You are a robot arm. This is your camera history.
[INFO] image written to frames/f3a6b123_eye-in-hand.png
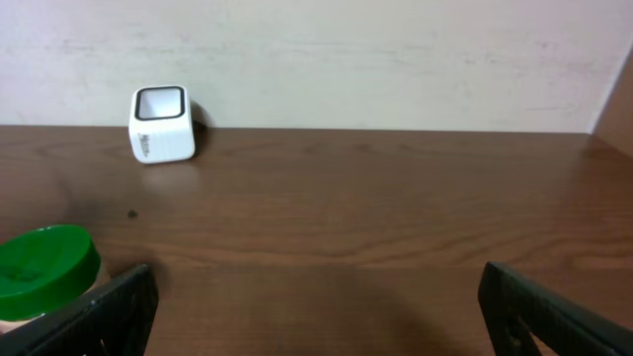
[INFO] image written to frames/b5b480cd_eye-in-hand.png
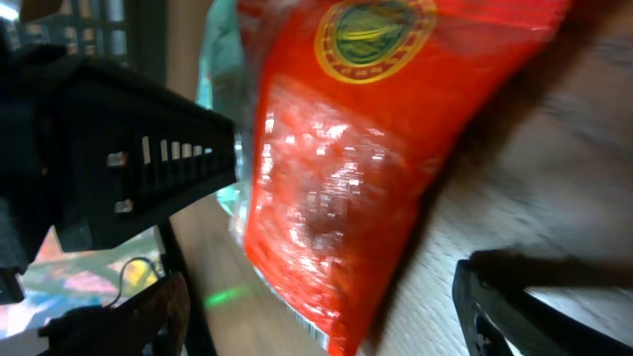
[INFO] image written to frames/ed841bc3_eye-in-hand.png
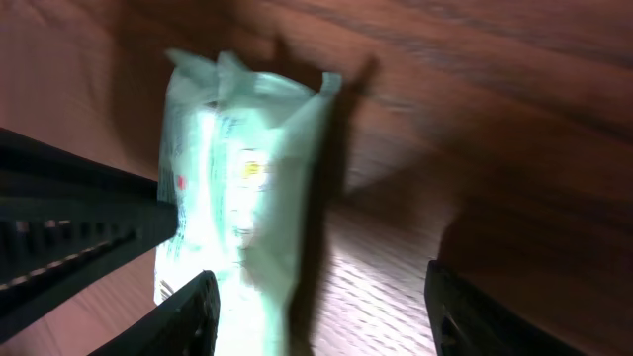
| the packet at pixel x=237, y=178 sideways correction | left 25 mm |
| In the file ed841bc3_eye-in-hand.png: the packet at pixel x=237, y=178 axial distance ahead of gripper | 24 mm |
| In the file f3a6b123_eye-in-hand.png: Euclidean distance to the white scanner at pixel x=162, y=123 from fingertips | 446 mm |
